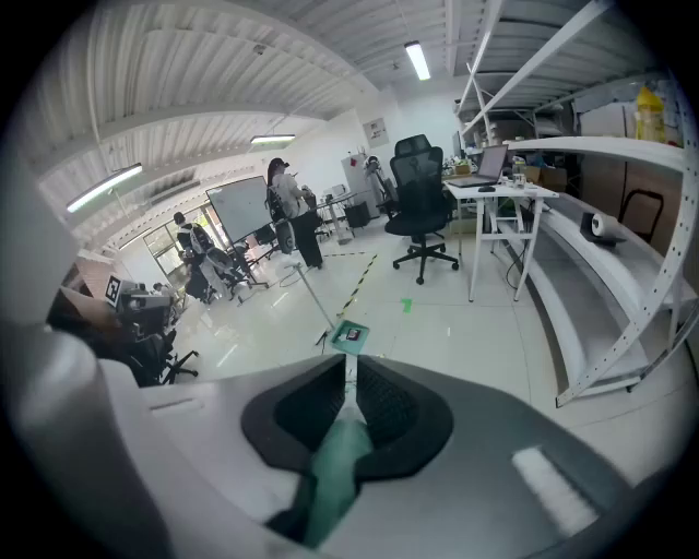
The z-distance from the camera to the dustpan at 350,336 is 117 cm.
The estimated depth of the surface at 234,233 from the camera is 219 cm.
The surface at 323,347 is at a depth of 116 cm.
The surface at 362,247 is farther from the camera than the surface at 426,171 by 125 cm.
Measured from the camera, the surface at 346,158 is 324 cm away.
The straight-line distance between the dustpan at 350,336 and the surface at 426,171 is 158 cm.
